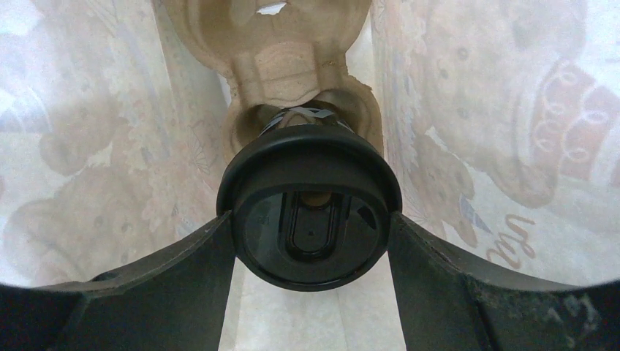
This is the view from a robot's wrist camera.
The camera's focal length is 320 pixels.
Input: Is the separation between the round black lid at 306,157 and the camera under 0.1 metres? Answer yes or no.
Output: no
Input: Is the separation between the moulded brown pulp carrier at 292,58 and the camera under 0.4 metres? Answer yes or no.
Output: yes
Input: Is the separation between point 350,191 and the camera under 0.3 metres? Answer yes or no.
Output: yes
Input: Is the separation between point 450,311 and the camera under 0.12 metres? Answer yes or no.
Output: yes
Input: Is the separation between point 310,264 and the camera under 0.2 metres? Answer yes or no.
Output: yes
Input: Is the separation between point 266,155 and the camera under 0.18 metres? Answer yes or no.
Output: yes
